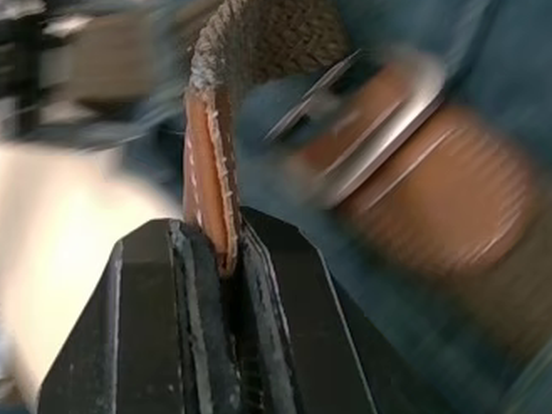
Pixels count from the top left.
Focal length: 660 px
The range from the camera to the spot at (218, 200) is 81 millimetres.
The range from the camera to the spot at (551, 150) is 157 millimetres.
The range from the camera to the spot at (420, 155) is 174 millimetres.
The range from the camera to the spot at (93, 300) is 69 millimetres.
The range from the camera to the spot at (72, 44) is 274 millimetres.
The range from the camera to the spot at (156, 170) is 298 millimetres.
